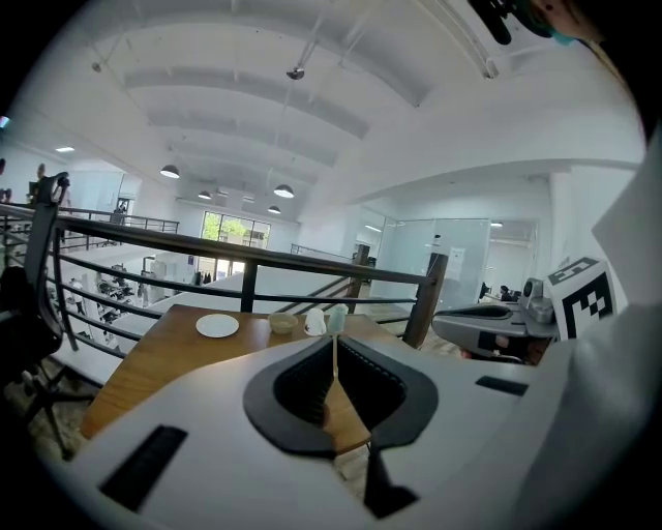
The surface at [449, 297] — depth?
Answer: approximately 3.14 m
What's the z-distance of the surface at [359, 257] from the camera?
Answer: approximately 2.72 m
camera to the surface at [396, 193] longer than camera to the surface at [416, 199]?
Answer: no
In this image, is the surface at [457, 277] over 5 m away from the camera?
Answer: no
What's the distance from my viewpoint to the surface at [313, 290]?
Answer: approximately 2.46 m
